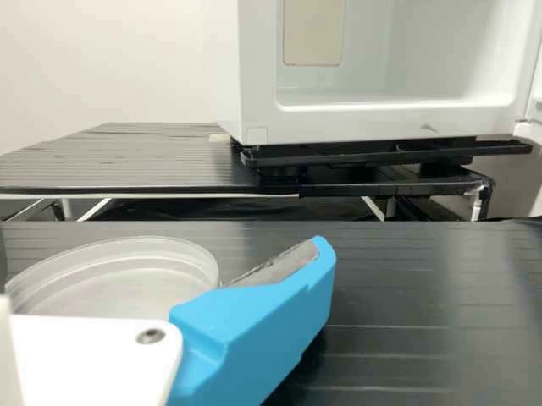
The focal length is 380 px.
The distance between the lens and the point at (421, 59) is 0.56 m.
Along the camera's viewing axis, the point at (506, 165) is 0.43 m out.
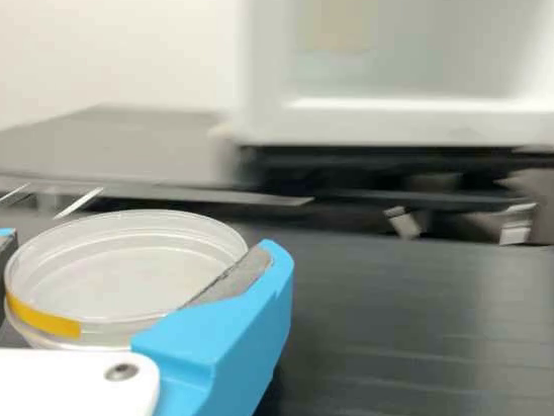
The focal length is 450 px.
The distance between the lens and the point at (483, 309) is 0.23 m.
Along the camera's viewing axis, the point at (141, 26) is 0.86 m out.
